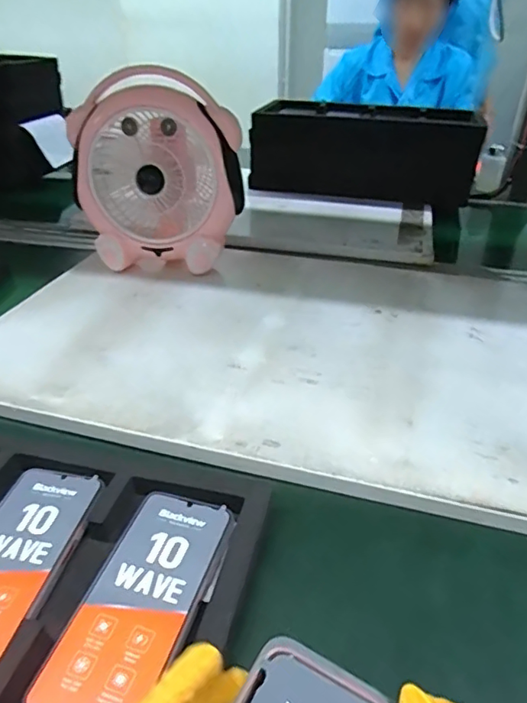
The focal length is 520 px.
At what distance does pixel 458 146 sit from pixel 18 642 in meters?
1.09

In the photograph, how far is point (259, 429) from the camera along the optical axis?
51.1 cm

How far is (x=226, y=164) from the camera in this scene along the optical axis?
0.76m

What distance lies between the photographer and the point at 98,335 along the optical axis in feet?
2.17

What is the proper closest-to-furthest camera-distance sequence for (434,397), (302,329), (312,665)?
(312,665), (434,397), (302,329)

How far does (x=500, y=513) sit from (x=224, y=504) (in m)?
0.23

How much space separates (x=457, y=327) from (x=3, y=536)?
0.56 metres

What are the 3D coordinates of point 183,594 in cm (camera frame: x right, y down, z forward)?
(-5.7, 17.3, 37.0)

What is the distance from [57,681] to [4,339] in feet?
1.46

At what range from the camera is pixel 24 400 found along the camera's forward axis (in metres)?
0.55

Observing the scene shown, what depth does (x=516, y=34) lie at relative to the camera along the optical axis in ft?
5.70

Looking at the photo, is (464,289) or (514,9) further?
(514,9)

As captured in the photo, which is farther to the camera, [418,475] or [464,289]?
[464,289]

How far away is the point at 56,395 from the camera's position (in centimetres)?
56.3

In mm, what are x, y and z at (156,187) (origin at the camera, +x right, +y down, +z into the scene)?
(-159, -244, 776)

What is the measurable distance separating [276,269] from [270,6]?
191.5cm

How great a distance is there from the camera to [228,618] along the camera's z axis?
1.152ft

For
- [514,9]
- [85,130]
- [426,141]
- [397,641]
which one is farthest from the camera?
[514,9]

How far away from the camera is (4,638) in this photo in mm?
347

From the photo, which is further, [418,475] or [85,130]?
[85,130]

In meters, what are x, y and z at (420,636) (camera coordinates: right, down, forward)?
(0.112, 0.203, 0.371)

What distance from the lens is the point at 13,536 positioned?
0.41 m

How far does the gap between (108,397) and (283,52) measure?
228.2 cm
